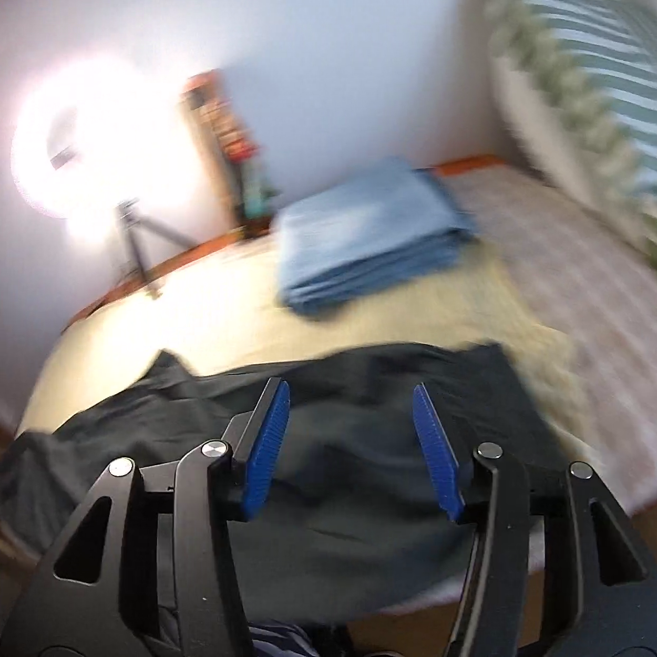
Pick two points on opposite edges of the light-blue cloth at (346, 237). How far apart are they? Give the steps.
Actual size ≈ 23.6 cm
Edges: (279, 261), (452, 201)
Size in pixels = √((452 - 279)² + (261 - 201)²) = 183 px
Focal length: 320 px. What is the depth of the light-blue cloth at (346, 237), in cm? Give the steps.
Depth = focal length · actual size / size in pixels = 320 · 23.6 / 183 = 41.3 cm
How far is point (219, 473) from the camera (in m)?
0.07
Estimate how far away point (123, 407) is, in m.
0.32
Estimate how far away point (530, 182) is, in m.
0.45
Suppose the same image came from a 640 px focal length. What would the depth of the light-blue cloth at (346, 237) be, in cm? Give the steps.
Depth = focal length · actual size / size in pixels = 640 · 23.6 / 183 = 82.5 cm
